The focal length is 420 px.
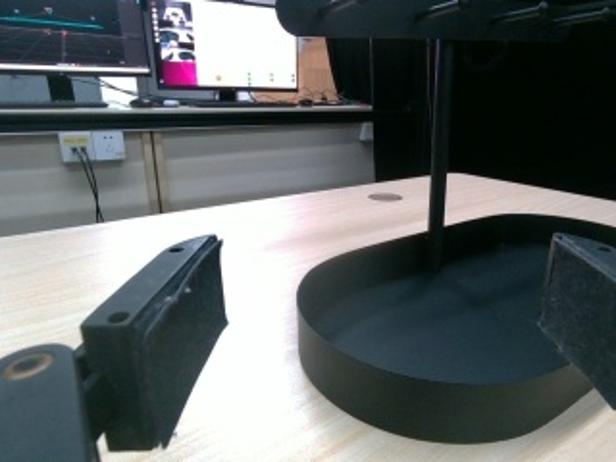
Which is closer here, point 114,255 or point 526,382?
point 526,382

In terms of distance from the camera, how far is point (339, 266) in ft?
0.915

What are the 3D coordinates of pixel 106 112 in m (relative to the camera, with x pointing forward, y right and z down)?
(1.275, -0.587, -0.348)

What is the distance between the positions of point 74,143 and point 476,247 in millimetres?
1263

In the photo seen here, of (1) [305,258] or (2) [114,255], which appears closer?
(1) [305,258]

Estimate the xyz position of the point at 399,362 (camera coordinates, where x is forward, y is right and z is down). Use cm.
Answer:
(21.9, 4.9, 7.0)

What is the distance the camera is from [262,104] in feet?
5.196

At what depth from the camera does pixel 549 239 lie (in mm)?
367

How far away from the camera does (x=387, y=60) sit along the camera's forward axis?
150.4 centimetres

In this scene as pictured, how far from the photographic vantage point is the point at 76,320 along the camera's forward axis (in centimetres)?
29.7

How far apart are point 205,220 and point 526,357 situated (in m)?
0.390

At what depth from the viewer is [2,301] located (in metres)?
0.329

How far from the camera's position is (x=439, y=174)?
1.000ft

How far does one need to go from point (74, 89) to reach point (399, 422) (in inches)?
71.52

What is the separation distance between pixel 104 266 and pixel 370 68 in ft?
4.672

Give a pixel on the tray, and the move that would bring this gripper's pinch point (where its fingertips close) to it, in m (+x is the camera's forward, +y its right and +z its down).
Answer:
[397,409], offset (0.061, 0.019, 0.068)

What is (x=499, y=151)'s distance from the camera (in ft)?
3.712

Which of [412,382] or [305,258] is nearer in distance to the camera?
[412,382]
